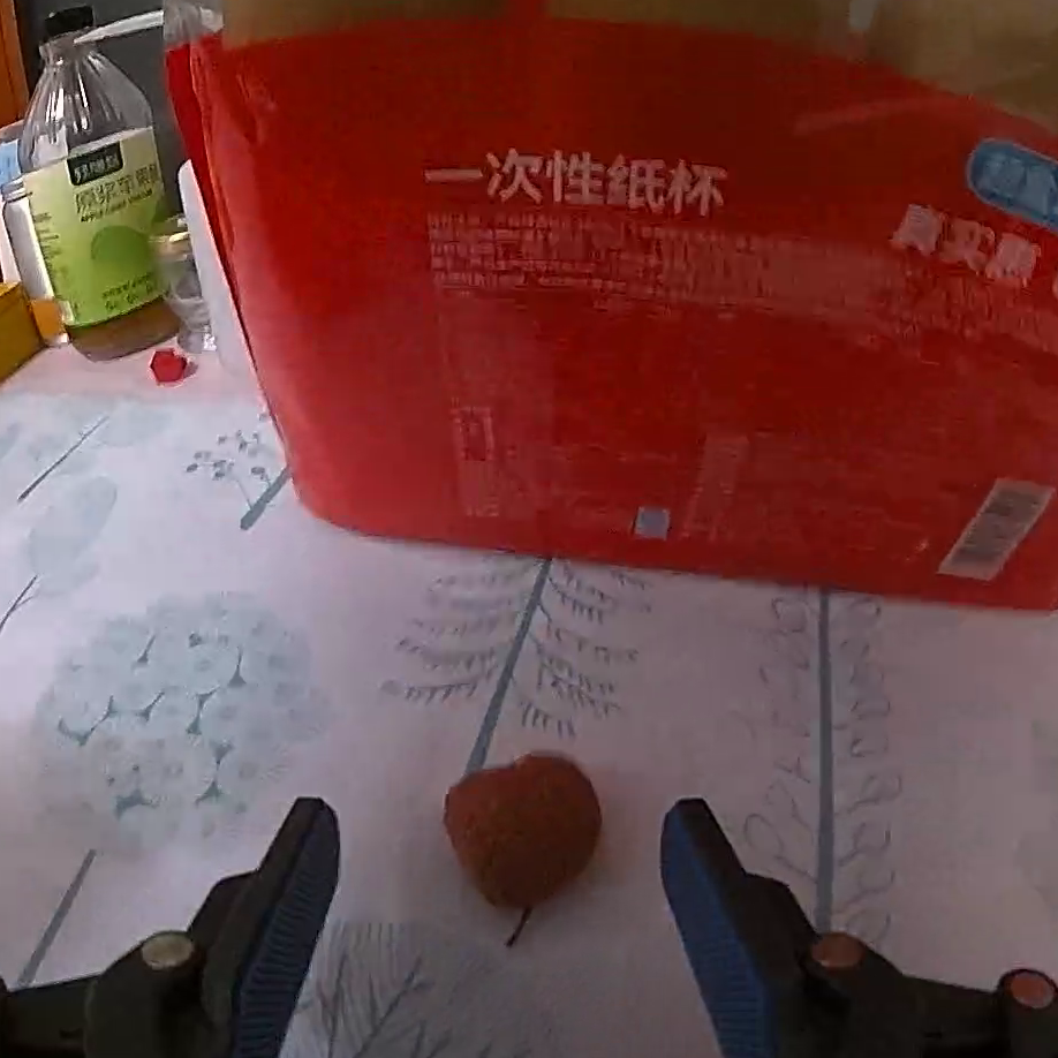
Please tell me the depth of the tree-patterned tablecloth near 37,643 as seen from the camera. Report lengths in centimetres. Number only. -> 18.8
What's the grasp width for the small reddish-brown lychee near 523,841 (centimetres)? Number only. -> 3.0
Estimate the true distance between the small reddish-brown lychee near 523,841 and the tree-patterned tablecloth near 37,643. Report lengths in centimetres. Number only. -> 16.7
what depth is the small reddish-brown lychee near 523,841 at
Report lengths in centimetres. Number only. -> 12.5
